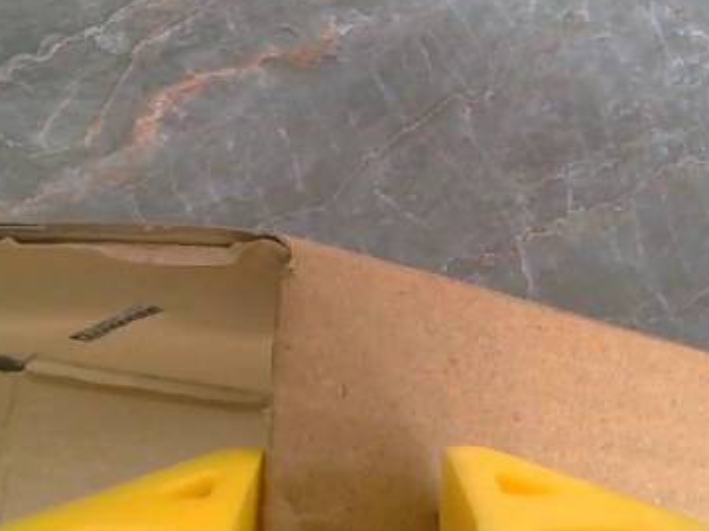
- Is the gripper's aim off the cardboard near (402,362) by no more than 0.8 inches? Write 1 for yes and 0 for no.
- 1
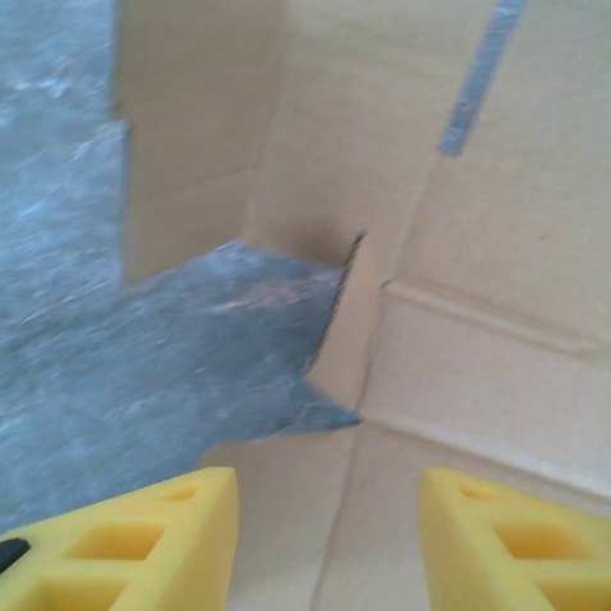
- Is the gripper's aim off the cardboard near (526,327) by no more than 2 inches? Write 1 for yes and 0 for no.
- 0
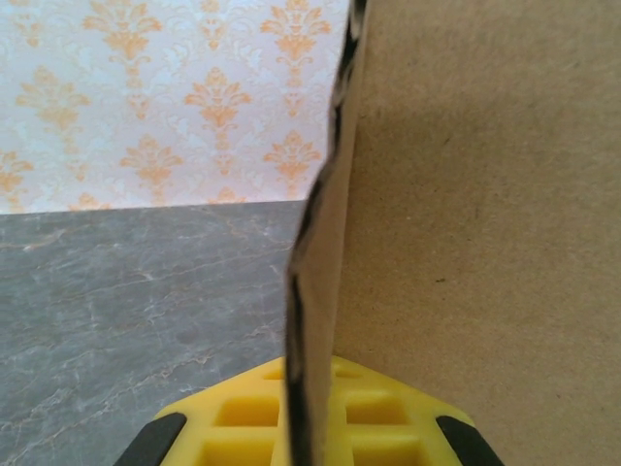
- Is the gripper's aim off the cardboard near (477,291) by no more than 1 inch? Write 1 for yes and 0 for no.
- 0
